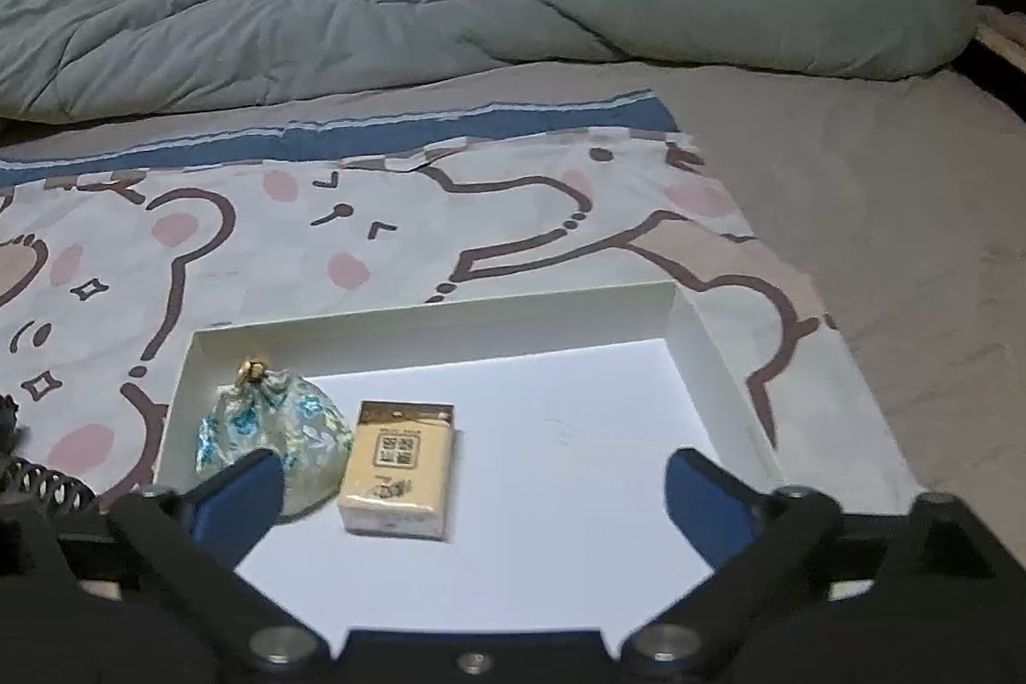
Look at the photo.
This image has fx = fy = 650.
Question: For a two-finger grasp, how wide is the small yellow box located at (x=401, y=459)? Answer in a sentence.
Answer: The real width of the small yellow box located at (x=401, y=459) is roughly 5.5cm.

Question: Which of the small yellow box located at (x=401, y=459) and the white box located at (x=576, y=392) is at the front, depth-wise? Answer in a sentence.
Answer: Of the small yellow box located at (x=401, y=459) and the white box located at (x=576, y=392), nearest the camera position is the small yellow box.

